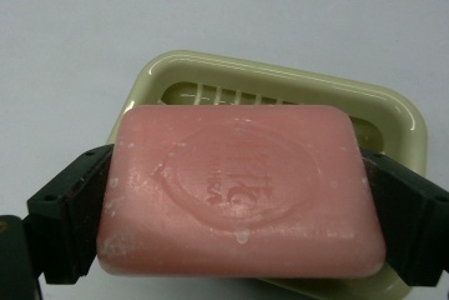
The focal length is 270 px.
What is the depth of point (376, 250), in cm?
6.6
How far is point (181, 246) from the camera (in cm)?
6.4
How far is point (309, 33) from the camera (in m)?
0.16
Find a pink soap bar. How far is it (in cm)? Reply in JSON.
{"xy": [238, 199], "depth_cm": 6.8}
